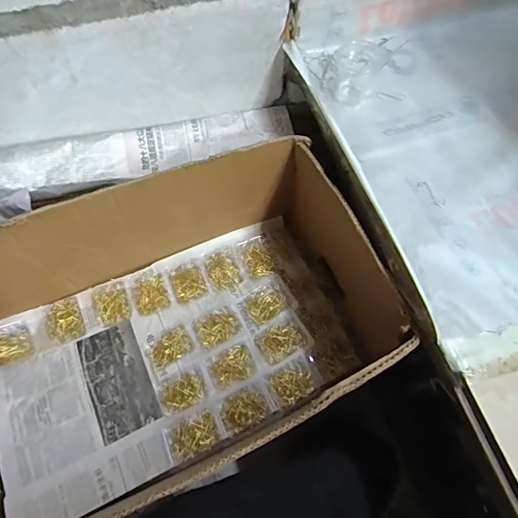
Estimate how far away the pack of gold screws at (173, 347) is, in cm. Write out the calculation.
Edges: (150, 360), (189, 335)
Physical span ≈ 7.6 cm
Span in the image = √((189 - 150)² + (360 - 335)²) = 46 px
Focal length ≈ 380 px
Distance = focal length · physical span / span in the image = 380 · 7.6 / 46 = 62.8 cm
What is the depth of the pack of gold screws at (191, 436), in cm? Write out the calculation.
Edges: (169, 447), (217, 427)
Physical span ≈ 7.9 cm
Span in the image = √((217 - 169)² + (447 - 427)²) = 52 px
Distance = focal length · physical span / span in the image = 380 · 7.9 / 52 = 57.7 cm
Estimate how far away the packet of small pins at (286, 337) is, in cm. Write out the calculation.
Edges: (259, 351), (304, 328)
Physical span ≈ 8.3 cm
Span in the image = √((304 - 259)² + (351 - 328)²) = 51 px
Distance = focal length · physical span / span in the image = 380 · 8.3 / 51 = 61.8 cm
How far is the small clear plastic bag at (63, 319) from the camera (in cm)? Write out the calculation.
Edges: (57, 301), (69, 340)
Physical span ≈ 6.8 cm
Span in the image = √((69 - 57)² + (340 - 301)²) = 41 px
Distance = focal length · physical span / span in the image = 380 · 6.8 / 41 = 63.0 cm
